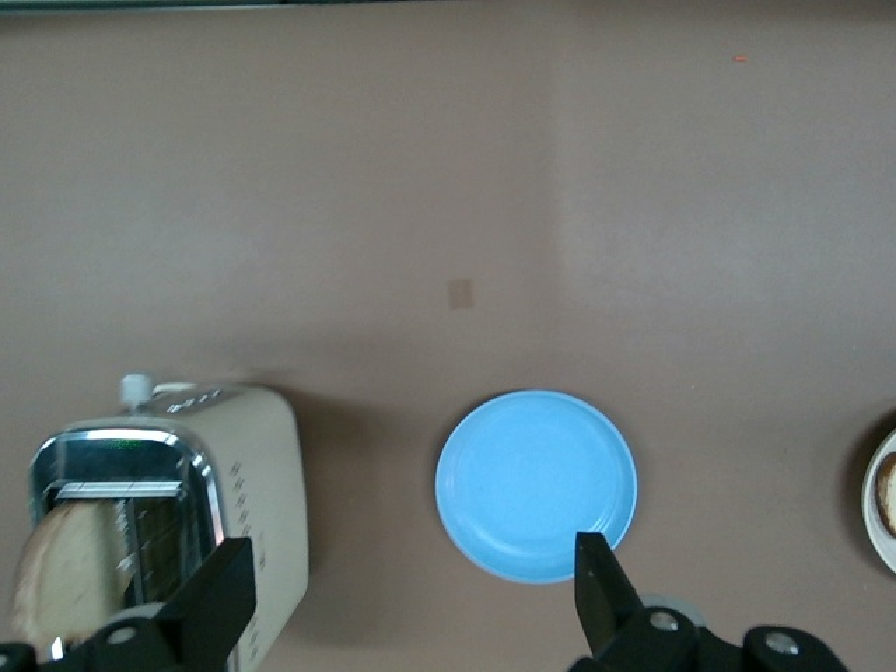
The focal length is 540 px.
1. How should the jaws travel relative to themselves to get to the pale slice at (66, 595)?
left by 26.7 centimetres; down by 13.9 centimetres; forward by 21.0 centimetres
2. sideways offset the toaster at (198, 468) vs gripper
left by 17.6 centimetres
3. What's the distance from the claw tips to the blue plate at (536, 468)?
roughly 40.4 centimetres
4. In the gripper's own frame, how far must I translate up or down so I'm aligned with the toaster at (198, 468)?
down by 5.0 centimetres
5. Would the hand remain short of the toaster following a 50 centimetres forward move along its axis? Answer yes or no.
no
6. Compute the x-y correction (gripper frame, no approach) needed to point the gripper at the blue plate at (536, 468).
right by 9.5 centimetres; down by 10.0 centimetres
